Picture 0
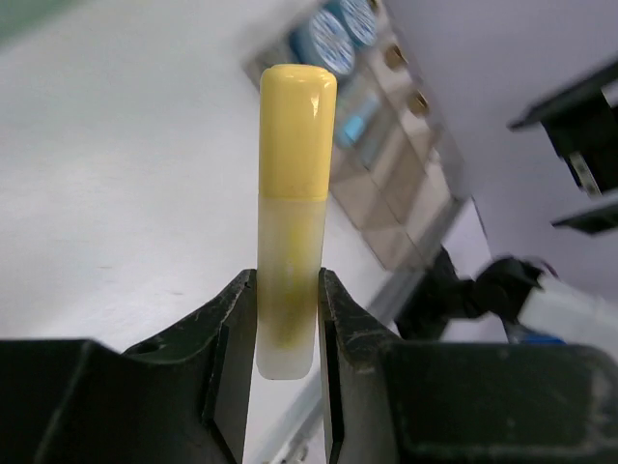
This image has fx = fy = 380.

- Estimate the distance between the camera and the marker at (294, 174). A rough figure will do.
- 12 centimeters
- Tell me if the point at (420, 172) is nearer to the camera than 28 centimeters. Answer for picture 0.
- no
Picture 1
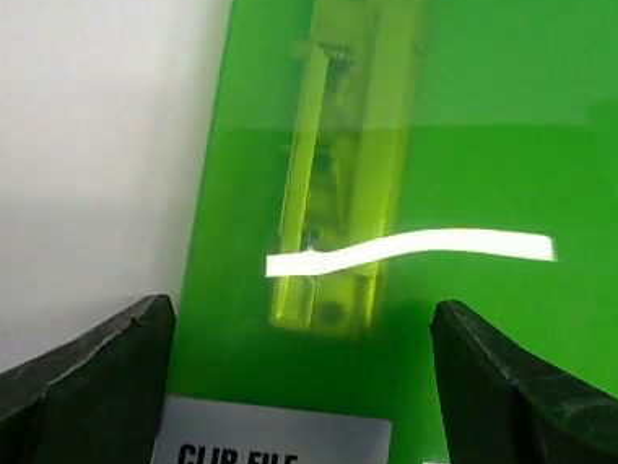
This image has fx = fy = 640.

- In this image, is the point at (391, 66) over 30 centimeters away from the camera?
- no
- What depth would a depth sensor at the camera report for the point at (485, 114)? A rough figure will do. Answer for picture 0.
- 68 centimeters
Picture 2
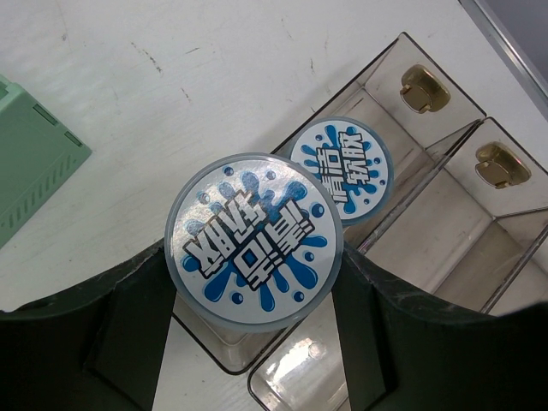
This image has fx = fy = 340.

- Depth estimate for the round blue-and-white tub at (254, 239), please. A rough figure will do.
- 12 centimeters
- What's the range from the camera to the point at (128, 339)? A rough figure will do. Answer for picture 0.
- 26 centimeters
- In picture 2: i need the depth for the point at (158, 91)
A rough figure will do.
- 26 centimeters
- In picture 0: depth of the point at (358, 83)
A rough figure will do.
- 53 centimeters
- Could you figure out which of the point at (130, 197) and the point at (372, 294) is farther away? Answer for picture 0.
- the point at (372, 294)
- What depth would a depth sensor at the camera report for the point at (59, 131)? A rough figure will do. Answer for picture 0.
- 25 centimeters
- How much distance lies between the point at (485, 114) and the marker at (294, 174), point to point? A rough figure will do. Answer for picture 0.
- 68 centimeters
